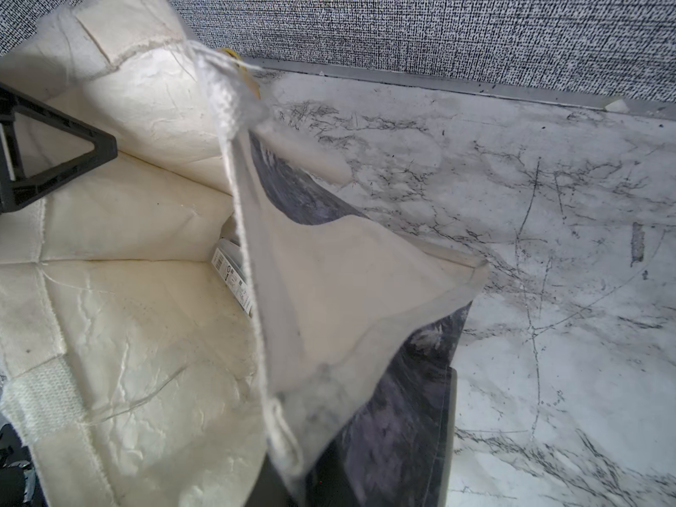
As for the point at (543, 329) and the point at (139, 44), the farther away is the point at (543, 329).
As for the point at (8, 452) and the point at (44, 28), the farther away is the point at (8, 452).
As for the point at (61, 28) and the point at (466, 186), the farther away is the point at (466, 186).
The depth of the point at (584, 270) is thirteen inches.
